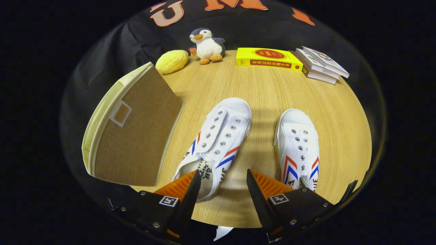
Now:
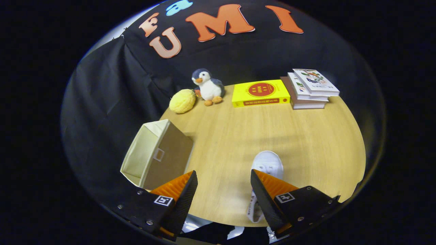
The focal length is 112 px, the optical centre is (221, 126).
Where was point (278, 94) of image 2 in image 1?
[289, 59]
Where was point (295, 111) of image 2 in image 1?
[309, 79]
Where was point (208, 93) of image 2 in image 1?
[206, 50]
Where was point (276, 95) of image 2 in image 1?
[287, 60]
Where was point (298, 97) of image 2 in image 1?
[312, 66]
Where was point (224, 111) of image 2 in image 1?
[225, 68]
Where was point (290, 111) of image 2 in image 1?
[303, 78]
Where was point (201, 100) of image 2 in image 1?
[195, 61]
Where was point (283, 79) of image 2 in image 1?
[292, 52]
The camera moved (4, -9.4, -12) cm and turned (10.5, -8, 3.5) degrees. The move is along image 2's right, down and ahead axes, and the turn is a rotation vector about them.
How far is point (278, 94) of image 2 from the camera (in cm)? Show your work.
In image 1: (289, 59)
Lens distortion: too large to triangulate
Estimated depth: about 42.2 cm
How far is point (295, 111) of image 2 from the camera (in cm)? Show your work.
In image 1: (309, 79)
Lens distortion: too large to triangulate
Estimated depth: about 37.5 cm
